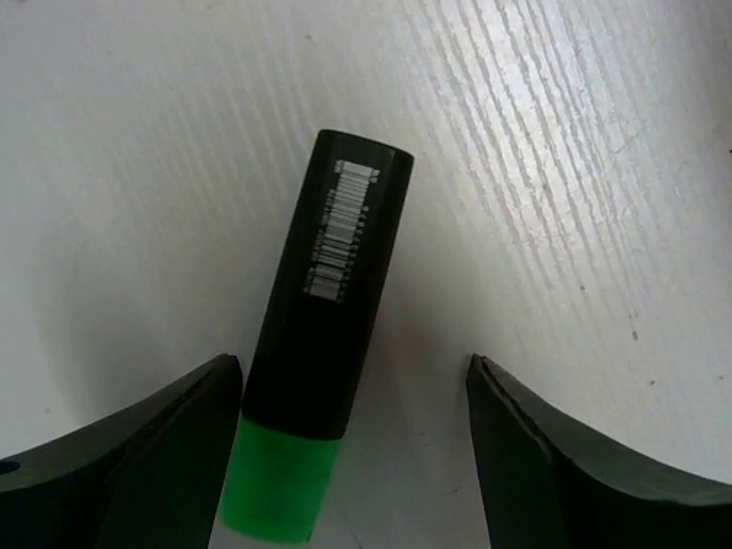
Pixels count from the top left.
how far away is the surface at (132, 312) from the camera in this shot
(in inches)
6.1 inches
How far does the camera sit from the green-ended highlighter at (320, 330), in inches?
5.3 inches
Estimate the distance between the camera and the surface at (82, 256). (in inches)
6.0 inches
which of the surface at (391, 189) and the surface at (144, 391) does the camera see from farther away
the surface at (144, 391)
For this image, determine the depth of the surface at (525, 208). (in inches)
5.6 inches
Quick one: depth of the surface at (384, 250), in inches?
5.4 inches
